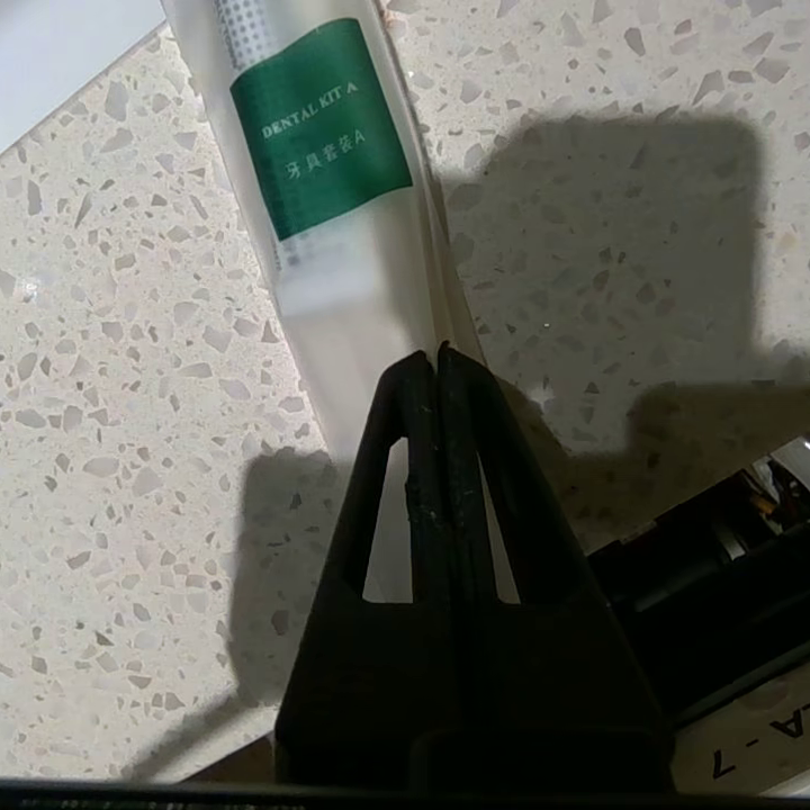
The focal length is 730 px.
The green label is approximately 25mm in width.
In this image, the depth of the green label is roughly 123mm.
